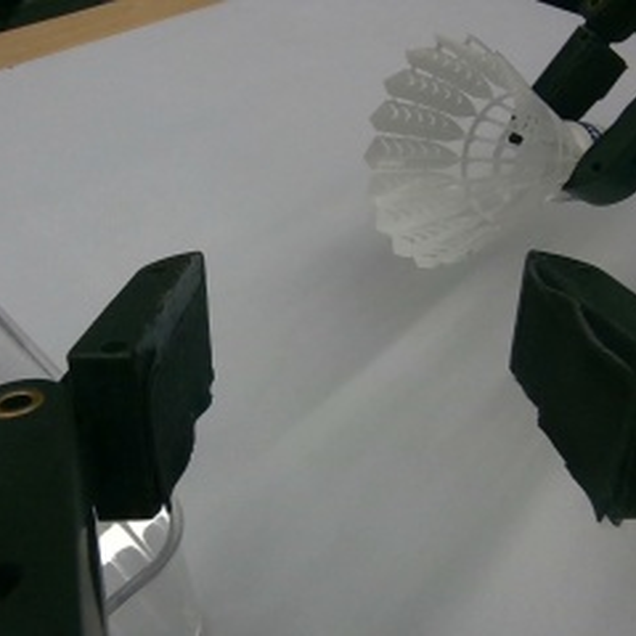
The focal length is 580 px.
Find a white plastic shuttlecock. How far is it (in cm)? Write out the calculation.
Location: (473, 152)
Endpoints: (392, 237), (521, 76)
Apparent size = √((521 − 392)² + (237 − 76)²) = 206 px
Actual size ≈ 5.9 cm
Depth = focal length × actual size / apparent size = 580 × 5.9 / 206 = 16.6 cm
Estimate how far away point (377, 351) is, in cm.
23.5
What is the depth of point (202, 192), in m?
0.30
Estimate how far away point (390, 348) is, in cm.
23.7
